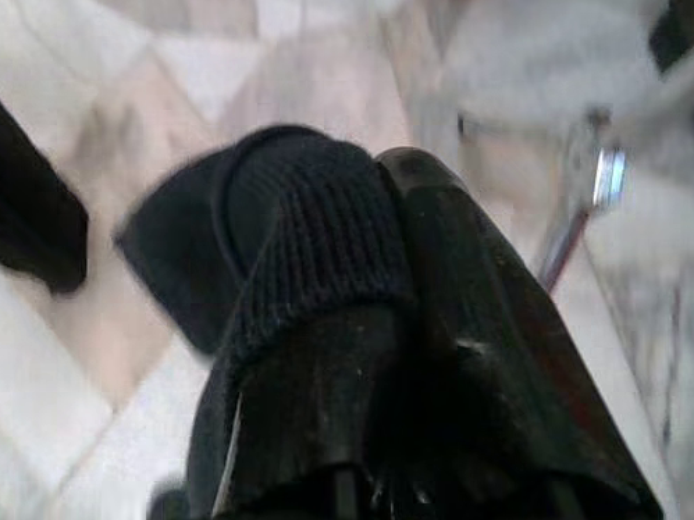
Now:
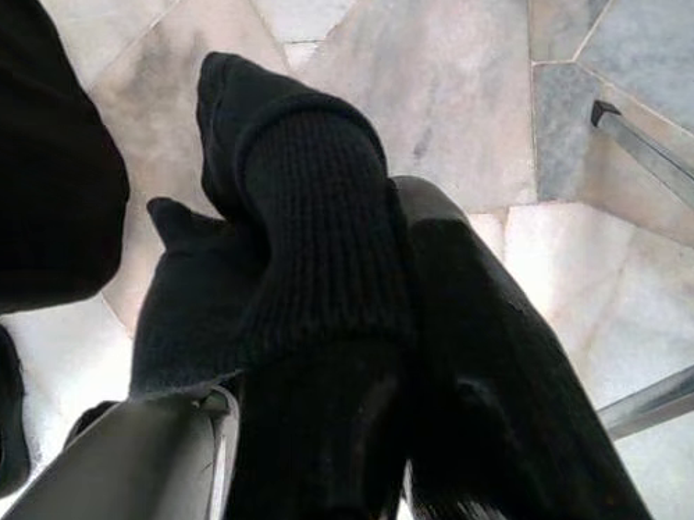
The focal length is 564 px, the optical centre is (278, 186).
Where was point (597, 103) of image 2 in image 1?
[460, 118]
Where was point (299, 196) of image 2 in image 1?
on the gripper
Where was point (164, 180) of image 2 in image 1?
[107, 226]
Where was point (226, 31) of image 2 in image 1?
[152, 104]
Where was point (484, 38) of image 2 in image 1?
[360, 82]
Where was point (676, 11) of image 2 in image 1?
[503, 46]
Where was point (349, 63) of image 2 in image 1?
[255, 113]
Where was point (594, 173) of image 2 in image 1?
[471, 169]
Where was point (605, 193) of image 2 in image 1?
[484, 184]
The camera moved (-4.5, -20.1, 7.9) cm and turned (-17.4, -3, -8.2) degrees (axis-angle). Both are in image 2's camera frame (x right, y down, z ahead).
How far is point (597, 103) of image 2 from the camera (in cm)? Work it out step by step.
In image 1: (460, 118)
Lens distortion: small
Without the rotation = (460, 118) rotated by (17.4, 3, 8.2) degrees = (532, -38)
Parallax in y = -38 - 103 = -141 px
Pixels from centre = -38 - 186 = -224 px
Depth = (focal length × move down - pixels from centre × move ahead) / parallax = (564 × (-20.1) - (-224) × 7.9) / (-141) = (-11336.4 - (-1769.6)) / (-141) = -9566.8 / (-141) = 67.8 cm
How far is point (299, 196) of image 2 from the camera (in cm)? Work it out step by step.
In image 1: it moves with the camera, so can't triangulate
Depth ≈ 6.7 cm
